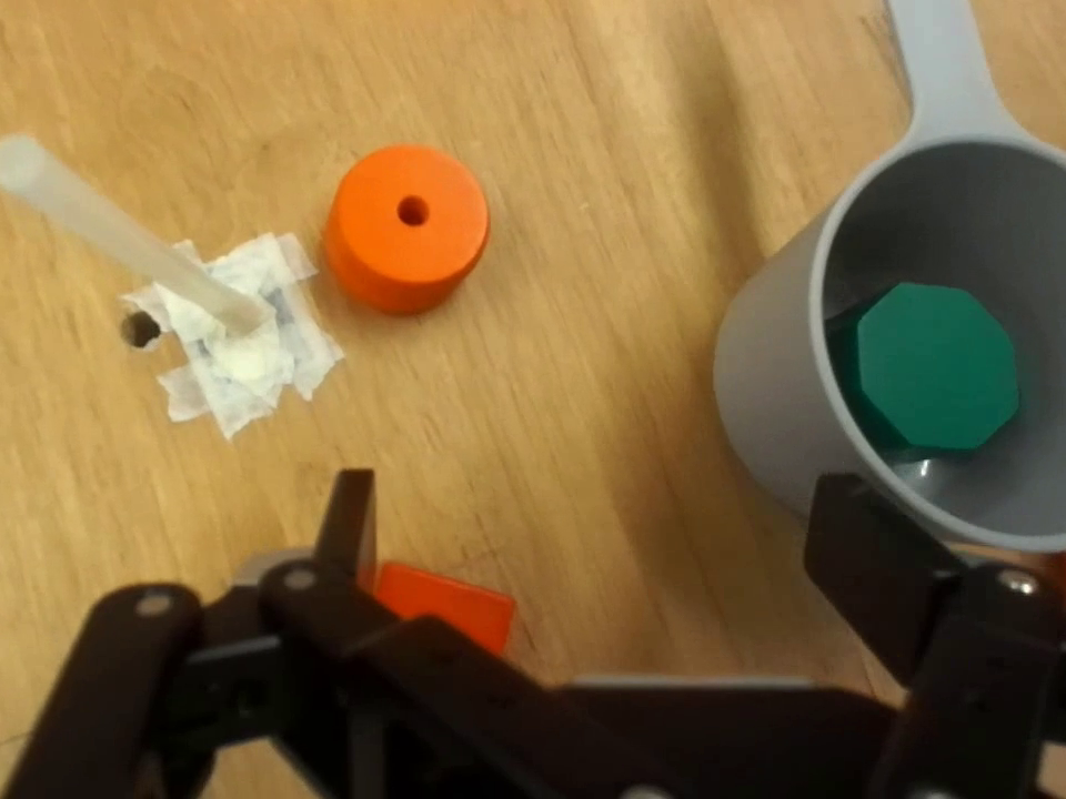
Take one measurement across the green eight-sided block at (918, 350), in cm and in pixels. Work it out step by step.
Physical size: about 3.8 cm
Edges: (888, 291), (969, 452)
Apparent size = sqrt((969 - 888)^2 + (452 - 291)^2) = 180 px
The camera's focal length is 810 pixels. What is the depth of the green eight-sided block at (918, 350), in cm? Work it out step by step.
Depth = focal length * physical size / apparent size = 810 * 3.8 / 180 = 17.1 cm
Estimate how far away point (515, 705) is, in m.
0.084
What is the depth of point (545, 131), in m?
0.221
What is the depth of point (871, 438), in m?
0.177
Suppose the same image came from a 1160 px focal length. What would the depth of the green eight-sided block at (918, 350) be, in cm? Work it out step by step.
Depth = focal length * physical size / apparent size = 1160 * 3.8 / 180 = 24.5 cm
